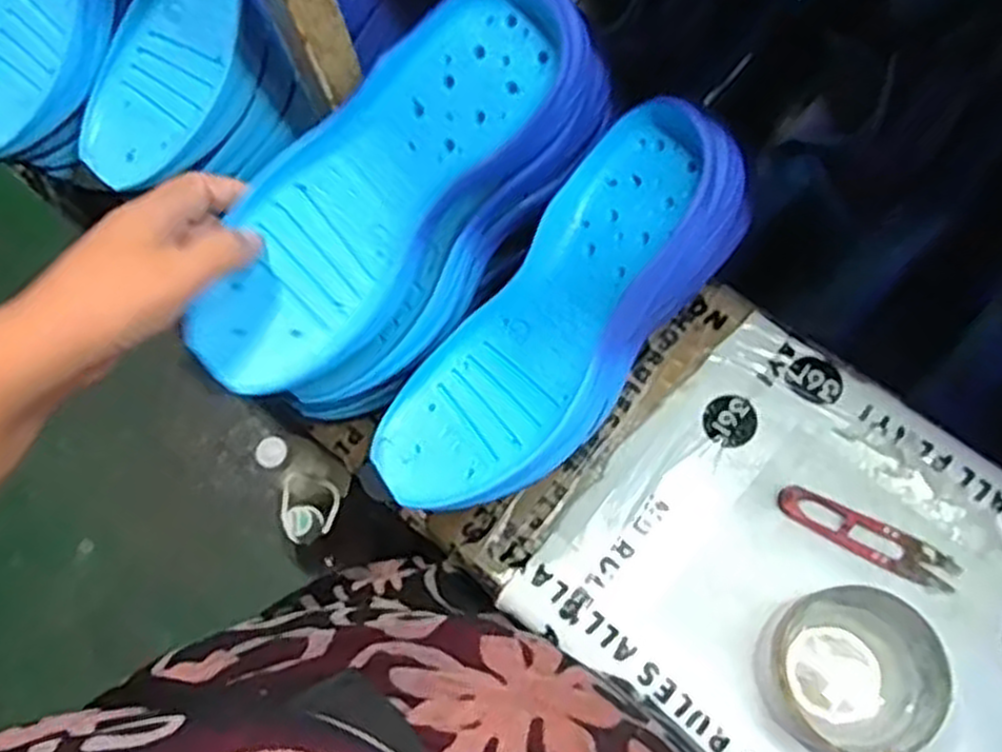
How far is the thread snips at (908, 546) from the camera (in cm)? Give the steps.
Opposite edges: (778, 493), (955, 576)
Actual size: about 11.3 cm
Size in pixels = sqrt((955 - 778)^2 + (576 - 493)^2) = 195 px
Focal length: about 840 px
Distance = focal length * actual size / size in pixels = 840 * 11.3 / 195 = 48.7 cm
